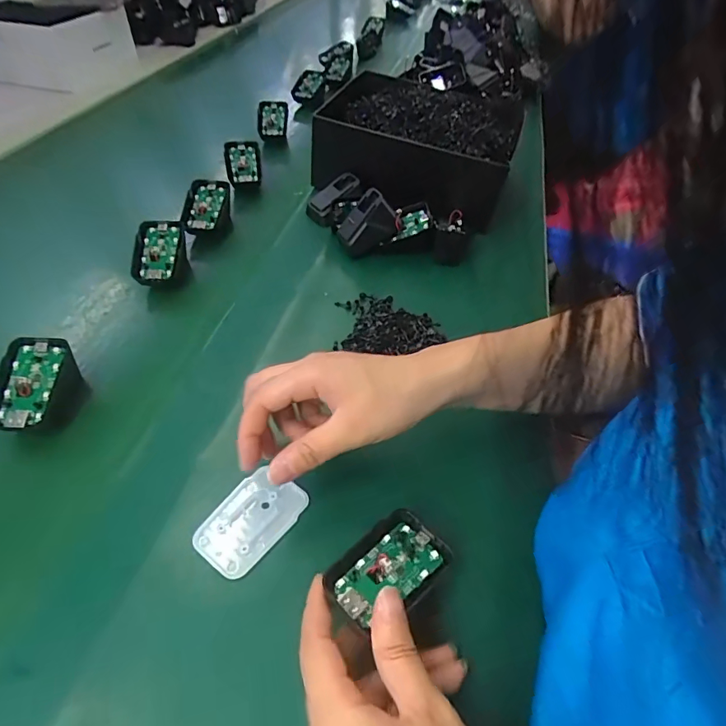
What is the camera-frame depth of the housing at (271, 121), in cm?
68.7
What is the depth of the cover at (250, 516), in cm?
29.6
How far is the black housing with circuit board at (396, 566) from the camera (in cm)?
25.1
